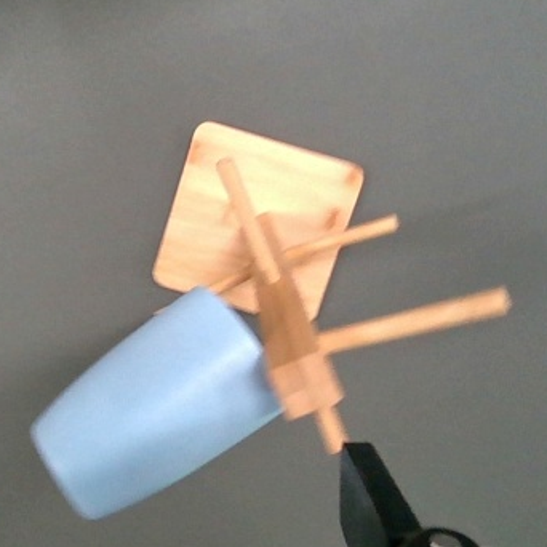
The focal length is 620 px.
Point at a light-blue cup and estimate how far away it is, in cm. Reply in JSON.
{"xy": [178, 392], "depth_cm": 27.8}
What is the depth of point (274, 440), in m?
0.638
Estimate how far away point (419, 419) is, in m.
0.625
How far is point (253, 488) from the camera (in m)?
0.651
